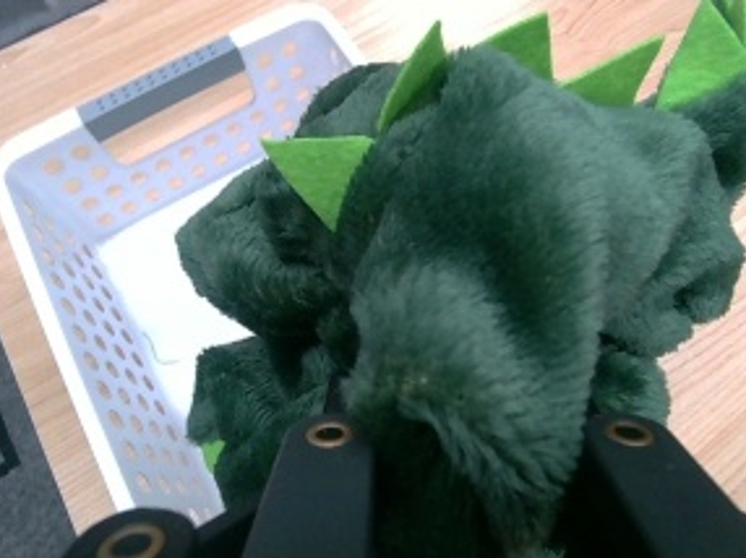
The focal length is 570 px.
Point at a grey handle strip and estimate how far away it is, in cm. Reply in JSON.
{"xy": [209, 63], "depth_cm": 26.6}
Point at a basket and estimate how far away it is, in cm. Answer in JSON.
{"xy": [95, 209], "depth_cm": 29.5}
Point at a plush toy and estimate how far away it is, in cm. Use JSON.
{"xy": [470, 249], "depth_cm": 7.7}
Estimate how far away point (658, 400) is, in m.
0.097
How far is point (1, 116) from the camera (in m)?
0.352
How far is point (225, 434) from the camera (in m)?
0.132
